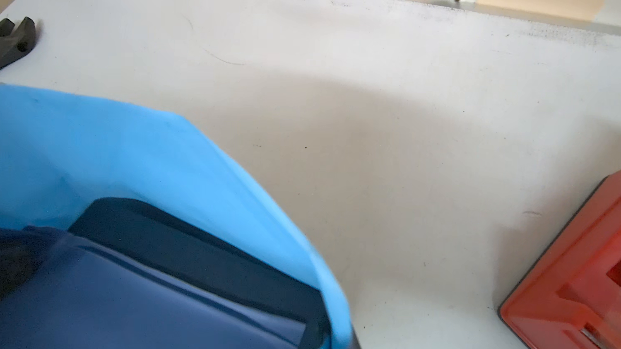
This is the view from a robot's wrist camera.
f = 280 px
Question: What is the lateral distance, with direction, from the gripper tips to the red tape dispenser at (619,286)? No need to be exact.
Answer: Right by 17 centimeters

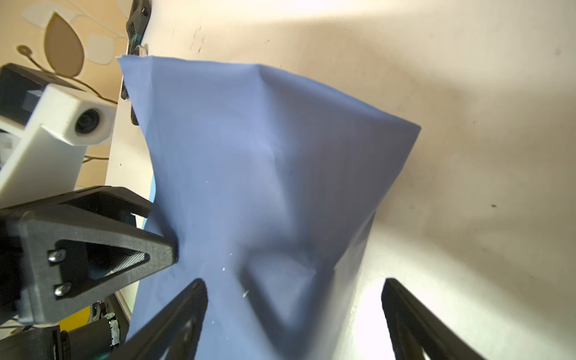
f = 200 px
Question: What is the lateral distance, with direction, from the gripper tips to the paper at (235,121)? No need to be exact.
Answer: Left by 3 centimeters

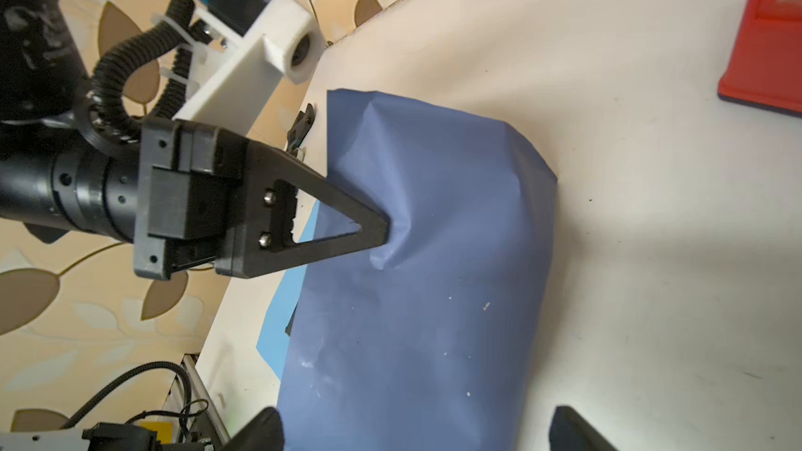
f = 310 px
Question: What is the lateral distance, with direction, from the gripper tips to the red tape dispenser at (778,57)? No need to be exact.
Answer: Right by 17 centimeters

